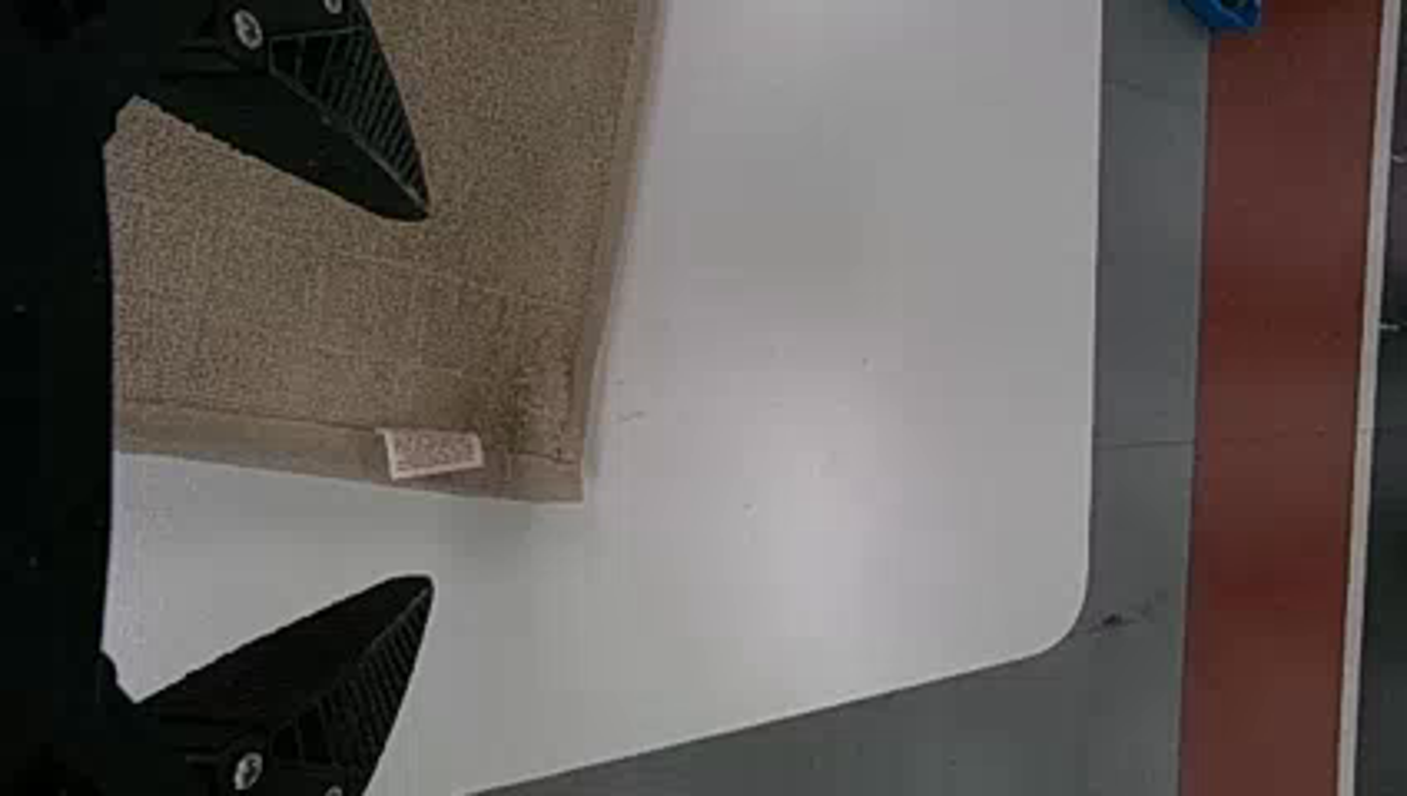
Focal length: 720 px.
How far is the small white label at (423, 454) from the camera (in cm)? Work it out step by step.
Actual span ≈ 2.8 cm
Endpoints: (386, 454), (482, 454)
Span in pixels = 482 - 386 = 96 px
Distance = focal length * actual span / span in pixels = 720 * 2.8 / 96 = 21.0 cm
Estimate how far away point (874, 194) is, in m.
0.327
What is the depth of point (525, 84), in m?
0.254
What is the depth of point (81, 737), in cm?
10.0
